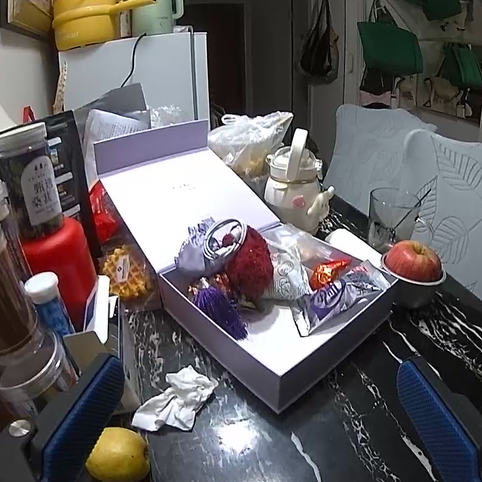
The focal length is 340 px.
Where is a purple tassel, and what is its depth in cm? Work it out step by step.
Pixel: (209, 300)
Endpoints: (198, 289), (246, 331)
Apparent size = √((246 − 198)² + (331 − 289)²) = 64 px
Physical size ≈ 7.8 cm
Distance = focal length × physical size ÷ apparent size = 340 × 7.8 ÷ 64 = 41.4 cm
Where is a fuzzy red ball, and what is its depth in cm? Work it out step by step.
Pixel: (248, 270)
Endpoints: (234, 254), (272, 275)
Apparent size = √((272 − 234)² + (275 − 254)²) = 43 px
Physical size ≈ 5.4 cm
Distance = focal length × physical size ÷ apparent size = 340 × 5.4 ÷ 43 = 42.7 cm
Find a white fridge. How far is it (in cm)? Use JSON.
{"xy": [169, 64], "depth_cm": 95.7}
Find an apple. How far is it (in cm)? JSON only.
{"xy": [415, 260], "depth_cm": 39.9}
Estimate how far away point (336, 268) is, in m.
0.450
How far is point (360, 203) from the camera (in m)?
1.014
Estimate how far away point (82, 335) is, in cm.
24.0
